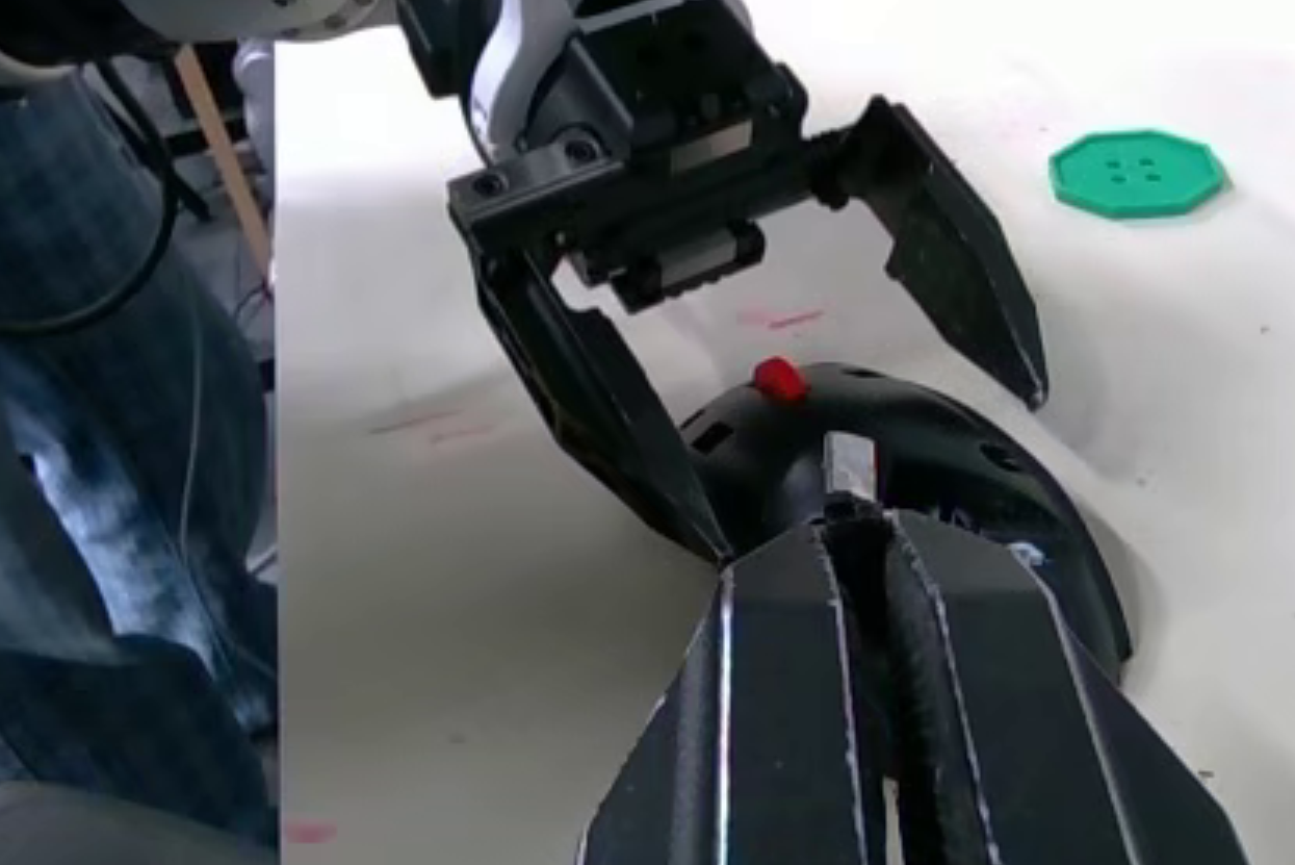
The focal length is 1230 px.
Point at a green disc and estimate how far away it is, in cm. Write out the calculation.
Location: (1134, 173)
Opposite edges: (1050, 174), (1224, 174)
Apparent size = 1224 - 1050 = 174 px
Real size ≈ 4.8 cm
Distance from the camera = focal length · real size / apparent size = 1230 · 4.8 / 174 = 33.9 cm
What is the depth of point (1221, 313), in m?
0.296
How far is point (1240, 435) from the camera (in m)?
0.261
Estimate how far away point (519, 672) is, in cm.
23.6
